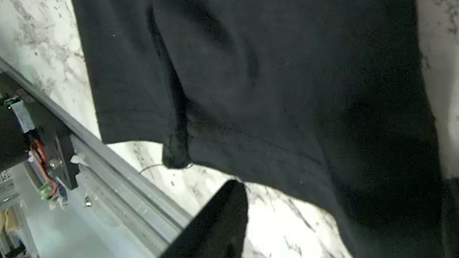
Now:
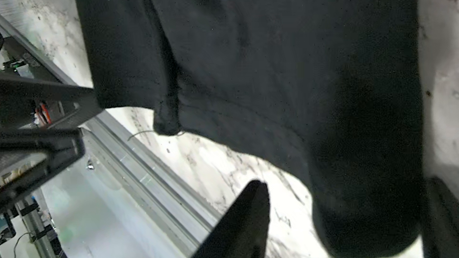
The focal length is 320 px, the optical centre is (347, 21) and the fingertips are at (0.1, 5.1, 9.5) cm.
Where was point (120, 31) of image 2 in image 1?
[126, 66]
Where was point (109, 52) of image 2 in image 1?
[114, 87]
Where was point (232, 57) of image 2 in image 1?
[242, 89]
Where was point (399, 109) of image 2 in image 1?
[411, 130]
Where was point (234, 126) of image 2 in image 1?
[244, 156]
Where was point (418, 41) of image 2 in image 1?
[422, 69]
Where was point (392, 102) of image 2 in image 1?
[404, 124]
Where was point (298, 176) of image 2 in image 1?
[312, 202]
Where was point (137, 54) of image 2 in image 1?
[144, 88]
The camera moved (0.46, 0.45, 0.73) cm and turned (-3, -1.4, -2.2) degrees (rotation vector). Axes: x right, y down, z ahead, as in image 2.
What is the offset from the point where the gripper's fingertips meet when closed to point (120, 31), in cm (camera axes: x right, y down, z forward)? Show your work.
Same point in image 1: (126, 66)
Lens distortion: small
Corrected for the turn = (126, 66) rotated by (3, 1.4, 2.2) degrees = (137, 40)
Disparity in x = 137 - 120 = 17 px
Pixels from centre = 137 - 347 = -210 px
Depth = (focal length * move right - pixels from centre * move ahead) / disparity = (320 * 0.46 - (-210) * 0.73) / 17 = (147.2 - (-153.3)) / 17 = 300.5 / 17 = 17.7 cm
Right of the camera = (x - centre x) * depth / focal length = (120 - 347) * 17.7 / 320 = -12.6 cm
Down from the camera = (y - centre y) * depth / focal length = (31 - 21) * 17.7 / 320 = 0.6 cm
From the fingertips = (right, down, depth) - fingertips = (-12.6, 0.6, 17.7) - (0.1, 5.1, 9.5) = (-12.7, -4.5, 8.2) cm
Between the fingers? no
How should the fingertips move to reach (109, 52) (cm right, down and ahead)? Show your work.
Same point in image 1: (114, 87)
Lens distortion: small
Corrected for the turn = (114, 87) rotated by (3, 1.4, 2.2) degrees = (126, 60)
Disparity in x = 126 - 109 = 17 px
Pixels from centre = 126 - 347 = -221 px
Depth = (focal length * move right - pixels from centre * move ahead) / disparity = (320 * 0.46 - (-221) * 0.73) / 17 = (147.2 - (-161.33)) / 17 = 308.53 / 17 = 18.1 cm
Right of the camera = (x - centre x) * depth / focal length = (109 - 347) * 18.1 / 320 = -13.5 cm
Down from the camera = (y - centre y) * depth / focal length = (52 - 21) * 18.1 / 320 = 1.8 cm
From the fingertips = (right, down, depth) - fingertips = (-13.5, 1.8, 18.1) - (0.1, 5.1, 9.5) = (-13.6, -3.3, 8.6) cm
Between the fingers? no
